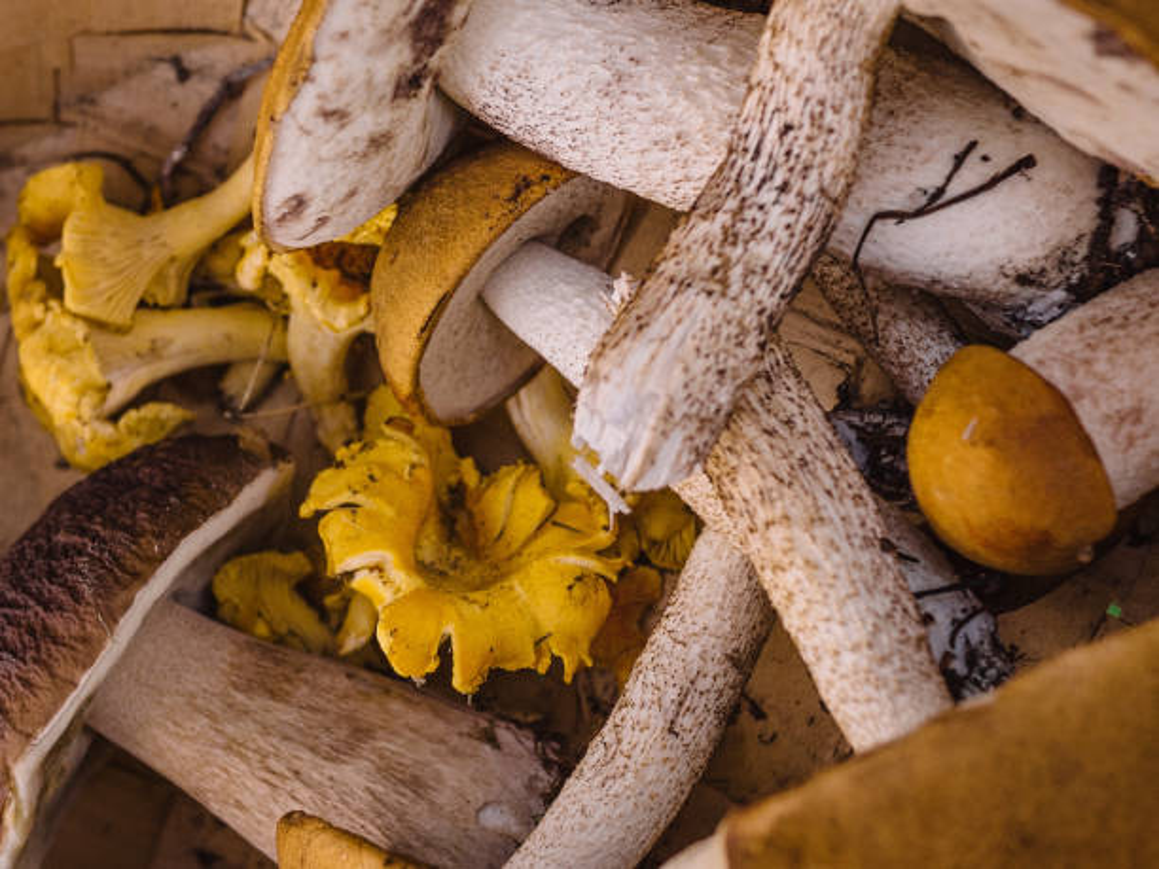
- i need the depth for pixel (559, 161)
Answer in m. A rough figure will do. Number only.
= 0.29
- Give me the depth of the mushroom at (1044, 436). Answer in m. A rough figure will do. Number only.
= 0.24
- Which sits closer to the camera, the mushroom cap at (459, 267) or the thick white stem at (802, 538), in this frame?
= thick white stem
